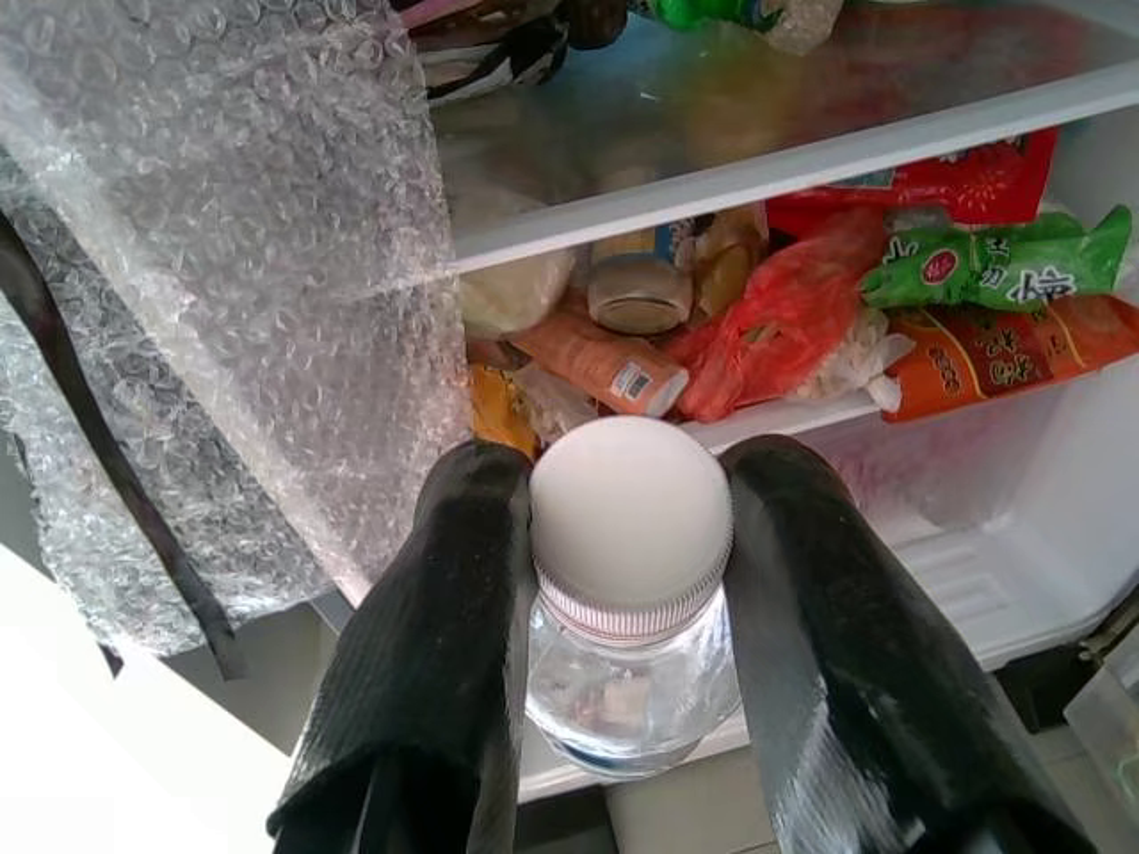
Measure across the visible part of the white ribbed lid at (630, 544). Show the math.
True span ≈ 2.9 cm
Edges: (630, 417), (630, 641)
Apparent span = 641 - 417 = 224 px
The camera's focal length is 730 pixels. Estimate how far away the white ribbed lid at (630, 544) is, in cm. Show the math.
Distance = focal length * true span / apparent span = 730 * 2.9 / 224 = 9.5 cm
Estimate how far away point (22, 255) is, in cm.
20.6
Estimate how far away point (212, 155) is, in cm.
22.5
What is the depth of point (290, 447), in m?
0.296
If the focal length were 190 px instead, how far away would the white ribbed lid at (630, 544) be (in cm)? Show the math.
Distance = focal length * true span / apparent span = 190 * 2.9 / 224 = 2.5 cm
